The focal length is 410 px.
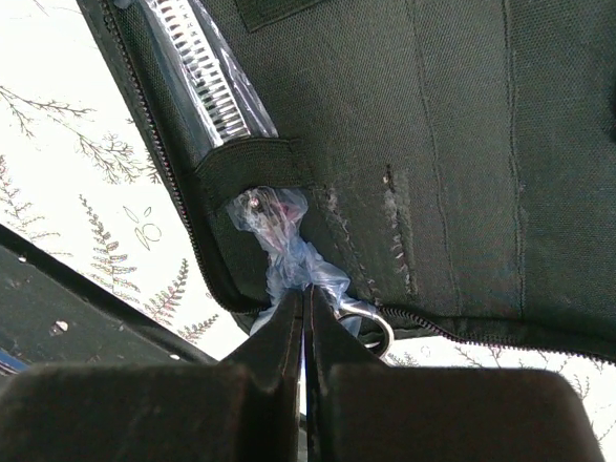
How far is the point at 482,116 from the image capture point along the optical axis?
0.121m

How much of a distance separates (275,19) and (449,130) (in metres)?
0.059

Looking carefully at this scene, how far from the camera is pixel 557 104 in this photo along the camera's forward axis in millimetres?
114

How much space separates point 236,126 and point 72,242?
8.3 cm

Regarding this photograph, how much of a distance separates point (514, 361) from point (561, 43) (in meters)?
0.121

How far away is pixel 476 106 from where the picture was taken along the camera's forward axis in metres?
0.120

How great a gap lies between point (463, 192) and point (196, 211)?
0.294ft

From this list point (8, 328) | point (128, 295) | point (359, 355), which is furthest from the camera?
point (8, 328)

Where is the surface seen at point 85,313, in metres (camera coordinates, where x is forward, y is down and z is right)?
(0.179, 0.036, -0.098)

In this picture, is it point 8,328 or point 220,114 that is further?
point 8,328

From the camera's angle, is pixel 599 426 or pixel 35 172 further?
pixel 599 426

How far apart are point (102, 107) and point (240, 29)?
0.052 m

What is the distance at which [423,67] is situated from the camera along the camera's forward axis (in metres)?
0.117

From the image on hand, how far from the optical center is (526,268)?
0.142 metres

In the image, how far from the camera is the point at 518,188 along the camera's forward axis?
0.422 ft

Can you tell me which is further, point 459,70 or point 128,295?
point 128,295

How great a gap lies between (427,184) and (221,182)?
67mm

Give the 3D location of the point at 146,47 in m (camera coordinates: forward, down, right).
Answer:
(0.119, -0.053, -0.047)

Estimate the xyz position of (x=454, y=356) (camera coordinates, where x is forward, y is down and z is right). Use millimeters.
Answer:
(169, 52, 61)

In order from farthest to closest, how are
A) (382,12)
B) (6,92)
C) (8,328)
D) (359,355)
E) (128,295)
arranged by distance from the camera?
(8,328) > (128,295) > (6,92) > (382,12) > (359,355)

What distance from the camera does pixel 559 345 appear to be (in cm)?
14.5

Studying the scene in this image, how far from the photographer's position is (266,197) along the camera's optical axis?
13.8 cm

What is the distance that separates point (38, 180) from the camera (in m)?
0.145
